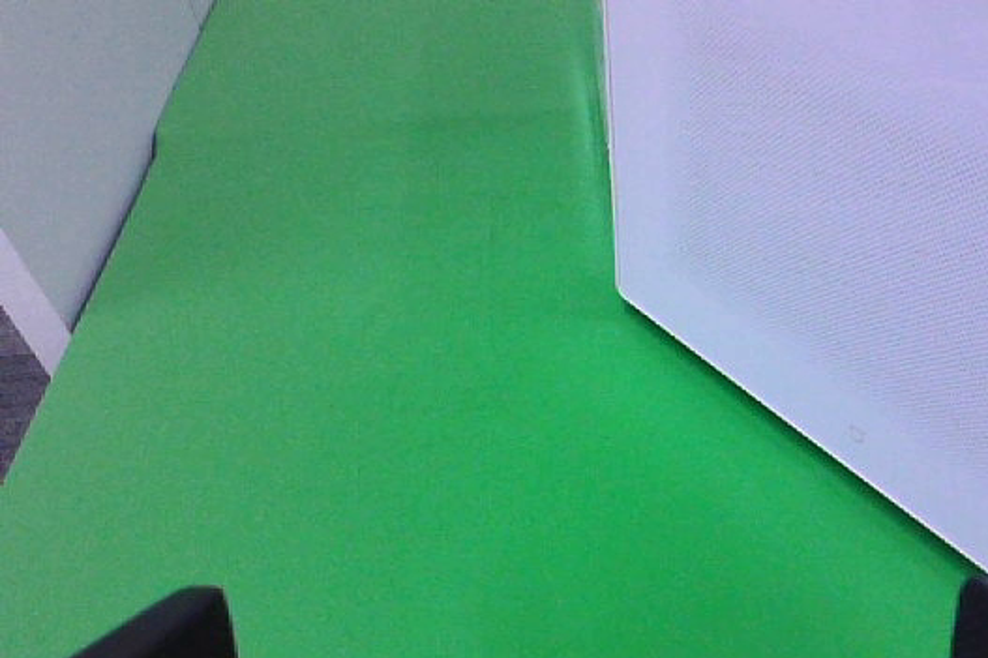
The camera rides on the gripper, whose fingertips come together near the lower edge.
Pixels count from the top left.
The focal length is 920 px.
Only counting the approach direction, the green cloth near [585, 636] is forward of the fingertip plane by 9.9 inches.
